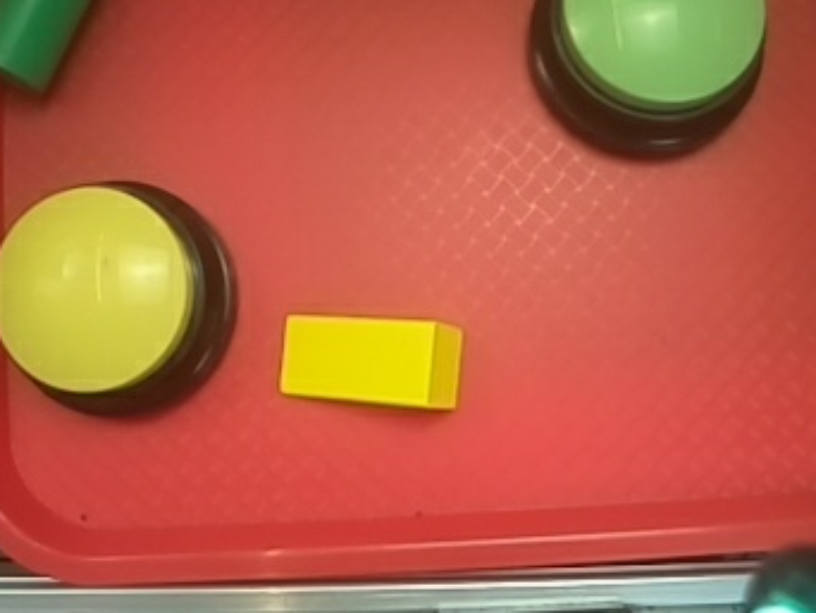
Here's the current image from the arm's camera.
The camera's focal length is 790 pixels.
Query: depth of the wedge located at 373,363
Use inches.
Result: Estimated at 11 inches.
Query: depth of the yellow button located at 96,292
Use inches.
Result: Estimated at 10 inches.
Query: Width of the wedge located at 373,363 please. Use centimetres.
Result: Probably around 3 centimetres.
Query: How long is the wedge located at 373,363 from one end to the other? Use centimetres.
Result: 7 centimetres end to end.
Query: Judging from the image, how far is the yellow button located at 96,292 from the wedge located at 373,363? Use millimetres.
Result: My estimate is 97 millimetres.
